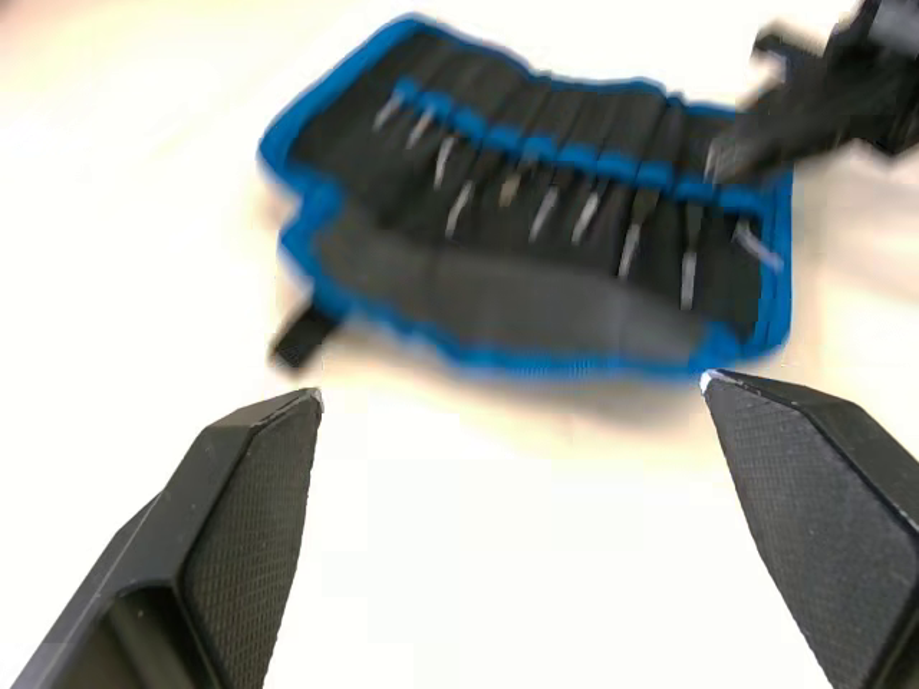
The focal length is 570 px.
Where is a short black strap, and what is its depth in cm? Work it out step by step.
Pixel: (308, 330)
Endpoints: (281, 361), (322, 313)
Span in pixels = √((322 − 281)² + (361 − 313)²) = 63 px
Actual span ≈ 2.4 cm
Distance from the camera = focal length × actual span ÷ span in pixels = 570 × 2.4 ÷ 63 = 21.7 cm
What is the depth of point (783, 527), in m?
0.08
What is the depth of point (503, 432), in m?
0.19
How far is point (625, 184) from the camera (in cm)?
26.2
